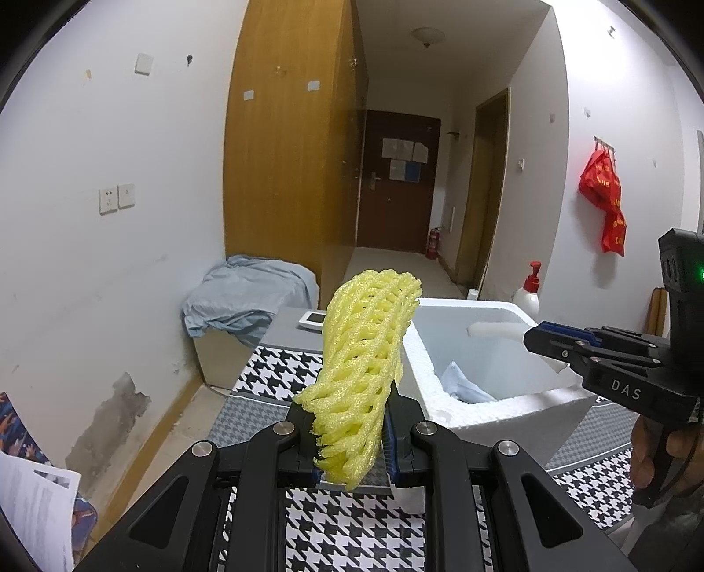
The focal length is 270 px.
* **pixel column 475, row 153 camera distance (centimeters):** 226.1
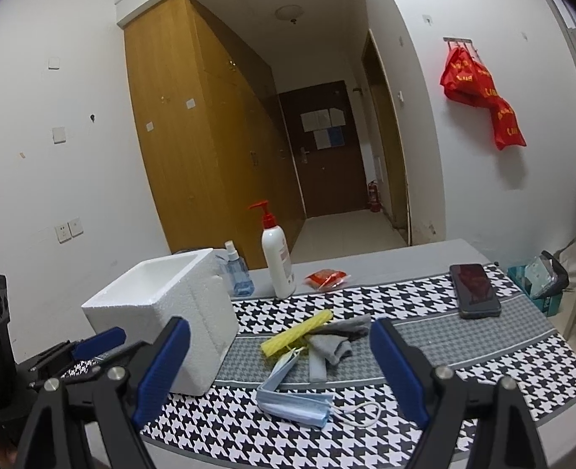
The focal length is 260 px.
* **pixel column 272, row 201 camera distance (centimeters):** 253.2
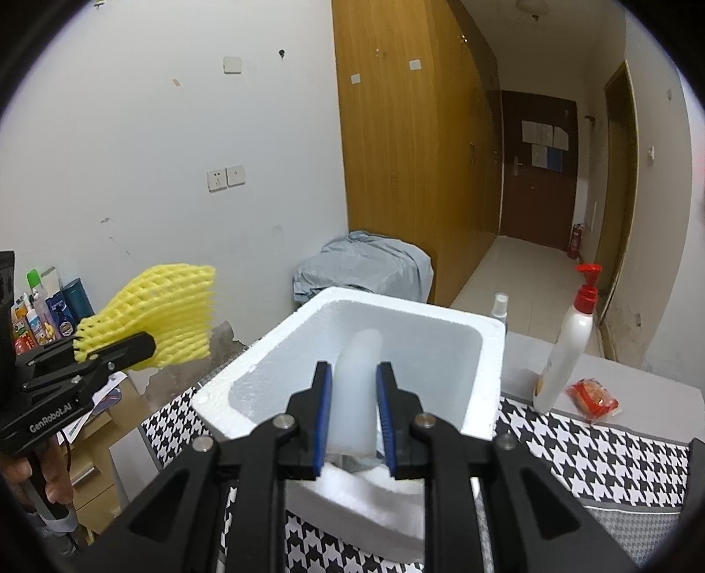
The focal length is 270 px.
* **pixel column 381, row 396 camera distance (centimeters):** 9.9
